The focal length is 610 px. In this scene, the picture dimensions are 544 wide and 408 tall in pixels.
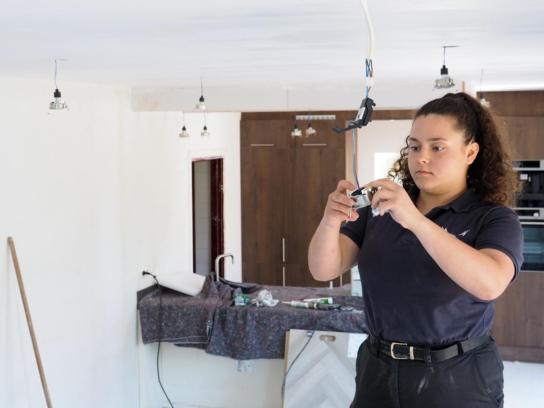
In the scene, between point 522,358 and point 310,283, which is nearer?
point 522,358

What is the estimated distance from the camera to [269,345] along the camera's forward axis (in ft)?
13.1

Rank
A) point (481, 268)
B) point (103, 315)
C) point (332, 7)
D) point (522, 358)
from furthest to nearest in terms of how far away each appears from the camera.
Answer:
point (522, 358) > point (103, 315) > point (332, 7) > point (481, 268)

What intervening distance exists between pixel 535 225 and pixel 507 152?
13.1 feet

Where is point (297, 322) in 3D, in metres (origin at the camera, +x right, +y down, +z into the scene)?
(0.17, 0.76, 3.94)

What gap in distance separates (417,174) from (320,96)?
2808 mm

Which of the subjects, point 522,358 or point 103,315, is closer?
point 103,315

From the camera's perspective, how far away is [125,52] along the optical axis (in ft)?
7.78

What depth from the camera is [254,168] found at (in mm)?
6441

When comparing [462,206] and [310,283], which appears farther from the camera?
[310,283]

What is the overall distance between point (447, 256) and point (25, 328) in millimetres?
2692

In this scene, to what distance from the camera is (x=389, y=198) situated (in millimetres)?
1136

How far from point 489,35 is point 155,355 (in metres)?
3.27

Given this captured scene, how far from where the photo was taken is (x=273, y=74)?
332 centimetres

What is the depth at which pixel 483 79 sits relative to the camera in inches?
154

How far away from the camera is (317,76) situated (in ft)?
11.4

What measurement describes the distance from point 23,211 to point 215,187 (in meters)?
3.06

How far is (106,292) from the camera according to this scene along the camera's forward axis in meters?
3.93

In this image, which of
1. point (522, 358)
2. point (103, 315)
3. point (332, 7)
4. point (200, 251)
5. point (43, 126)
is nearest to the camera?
point (332, 7)

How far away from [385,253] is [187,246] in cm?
398

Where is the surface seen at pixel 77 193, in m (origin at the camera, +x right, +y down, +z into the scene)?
(-1.15, -0.06, 3.62)

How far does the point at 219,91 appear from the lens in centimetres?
408

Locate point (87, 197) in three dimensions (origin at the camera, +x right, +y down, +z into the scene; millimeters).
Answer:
(-1112, -41, 3710)
